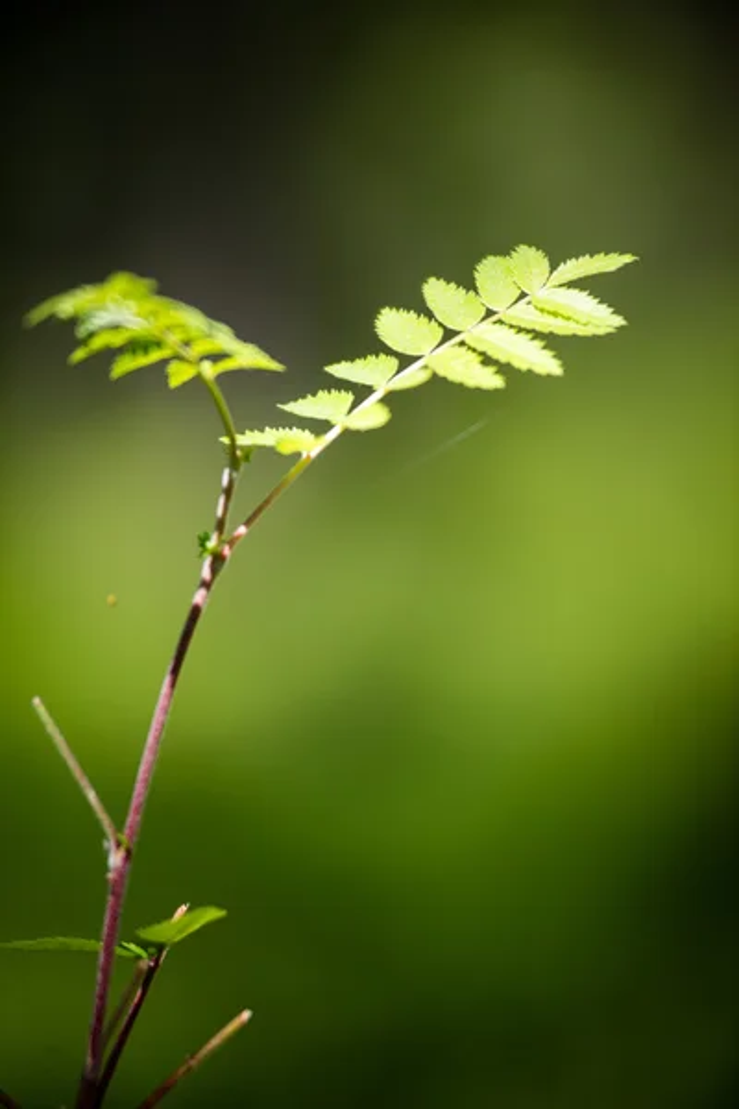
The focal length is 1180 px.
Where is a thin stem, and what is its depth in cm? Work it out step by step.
Location: (133, 1013)
Edge pixels: (98, 1102), (180, 906)
Size in pixels = √((180 - 98)² + (1102 - 906)²) = 212 px
Actual size ≈ 4.3 cm
Distance from the camera = focal length × actual size / size in pixels = 1180 × 4.3 / 212 = 23.9 cm
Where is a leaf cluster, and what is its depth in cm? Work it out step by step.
Location: (459, 353)
Edge pixels: (241, 446), (632, 257)
Size in pixels = √((632 - 241)² + (446 - 257)²) = 434 px
Actual size ≈ 10.8 cm
Distance from the camera = focal length × actual size / size in pixels = 1180 × 10.8 / 434 = 29.4 cm
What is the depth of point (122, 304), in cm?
24.6
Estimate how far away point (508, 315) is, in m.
0.297
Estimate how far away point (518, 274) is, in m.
0.297
